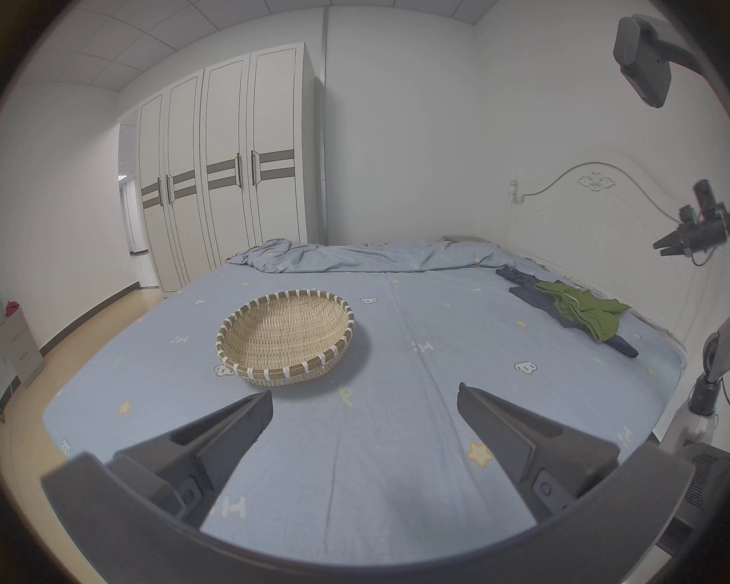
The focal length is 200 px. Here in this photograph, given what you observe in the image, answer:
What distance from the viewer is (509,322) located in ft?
1.63

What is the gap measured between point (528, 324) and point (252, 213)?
5.273 feet

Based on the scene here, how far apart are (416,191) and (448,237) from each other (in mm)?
524

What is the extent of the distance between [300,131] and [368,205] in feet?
2.87

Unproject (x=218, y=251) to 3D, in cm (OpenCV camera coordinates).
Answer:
(-112.8, -31.5, 134.4)

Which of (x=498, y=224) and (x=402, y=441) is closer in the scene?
(x=402, y=441)

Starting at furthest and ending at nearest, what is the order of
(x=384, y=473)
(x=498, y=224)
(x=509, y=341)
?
(x=498, y=224)
(x=509, y=341)
(x=384, y=473)

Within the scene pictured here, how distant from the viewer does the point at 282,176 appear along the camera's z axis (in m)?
1.18

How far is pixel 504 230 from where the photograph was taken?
55.16 inches

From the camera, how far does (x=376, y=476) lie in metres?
0.19

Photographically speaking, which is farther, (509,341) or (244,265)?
(244,265)

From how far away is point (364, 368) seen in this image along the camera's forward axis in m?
0.37

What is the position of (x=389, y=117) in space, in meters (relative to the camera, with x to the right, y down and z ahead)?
(0.218, -1.532, 1.436)

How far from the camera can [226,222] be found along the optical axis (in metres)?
1.26

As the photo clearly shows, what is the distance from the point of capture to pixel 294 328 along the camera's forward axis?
47.5 cm

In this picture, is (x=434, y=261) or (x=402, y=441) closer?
(x=402, y=441)

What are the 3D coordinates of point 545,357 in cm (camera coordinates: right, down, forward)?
(40.9, 14.9, 35.3)

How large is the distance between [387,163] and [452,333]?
170.0 cm

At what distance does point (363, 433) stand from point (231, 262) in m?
1.19

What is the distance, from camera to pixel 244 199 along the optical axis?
1.21 m

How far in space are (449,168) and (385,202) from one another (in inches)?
27.45

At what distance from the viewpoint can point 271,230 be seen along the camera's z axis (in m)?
1.32

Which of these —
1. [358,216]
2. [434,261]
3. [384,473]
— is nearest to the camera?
[384,473]
